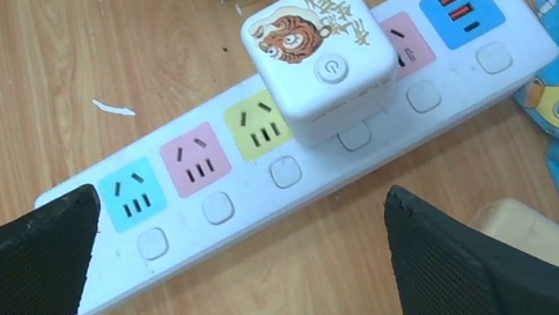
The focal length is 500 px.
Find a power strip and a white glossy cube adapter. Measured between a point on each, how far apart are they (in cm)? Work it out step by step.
Power strip: pixel (219, 174), depth ≈ 27.8 cm
White glossy cube adapter: pixel (324, 56), depth ≈ 21.5 cm
Gap in the image plane ≈ 7.6 cm
Depth gap = 27.8 - 21.5 = 6.3 cm
Straight-line distance = √(gap in the image plane² + depth gap²) = √(7.6² + 6.3²) = 9.9 cm
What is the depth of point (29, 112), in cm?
34.7
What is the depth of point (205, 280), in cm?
29.7
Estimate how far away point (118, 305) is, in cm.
28.9
